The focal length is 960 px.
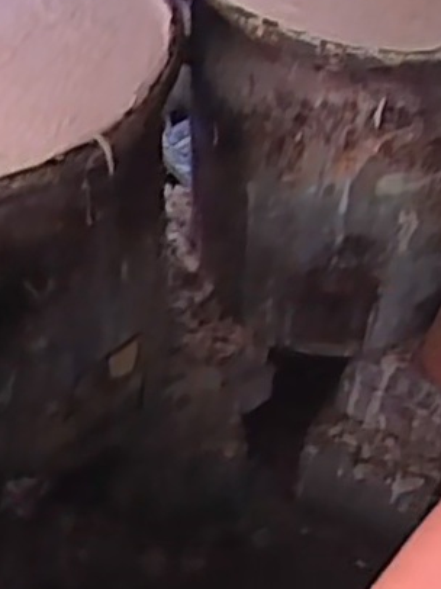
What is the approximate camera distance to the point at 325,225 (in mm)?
1051

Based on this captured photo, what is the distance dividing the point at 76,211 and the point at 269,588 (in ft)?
2.446

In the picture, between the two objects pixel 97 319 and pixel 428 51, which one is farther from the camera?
pixel 97 319

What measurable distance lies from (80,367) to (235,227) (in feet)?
0.832

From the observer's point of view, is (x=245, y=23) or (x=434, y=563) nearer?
(x=434, y=563)

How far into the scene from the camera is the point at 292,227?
1.060 meters

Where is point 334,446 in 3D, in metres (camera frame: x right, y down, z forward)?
(0.156, 0.209, 1.317)

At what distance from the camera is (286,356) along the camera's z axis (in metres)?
1.270

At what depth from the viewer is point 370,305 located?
3.716 feet

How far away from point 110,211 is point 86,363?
0.645 ft

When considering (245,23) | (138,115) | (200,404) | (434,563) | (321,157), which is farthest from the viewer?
(200,404)

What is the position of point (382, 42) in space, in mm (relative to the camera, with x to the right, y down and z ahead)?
(141, -220, 856)

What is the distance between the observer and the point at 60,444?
107.7 cm

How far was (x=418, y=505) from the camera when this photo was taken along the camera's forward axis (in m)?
1.291

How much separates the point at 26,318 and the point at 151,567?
0.558m

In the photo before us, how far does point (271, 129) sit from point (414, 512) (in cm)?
59.3

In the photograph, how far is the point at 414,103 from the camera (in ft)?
3.007

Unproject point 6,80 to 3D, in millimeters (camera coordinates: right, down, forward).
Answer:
(-174, -173, 776)

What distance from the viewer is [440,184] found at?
1.018 metres

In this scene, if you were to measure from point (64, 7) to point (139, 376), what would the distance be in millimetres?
430

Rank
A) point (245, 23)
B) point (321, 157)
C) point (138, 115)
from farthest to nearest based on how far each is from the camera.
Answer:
point (321, 157) → point (245, 23) → point (138, 115)

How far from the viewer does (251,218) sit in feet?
3.537
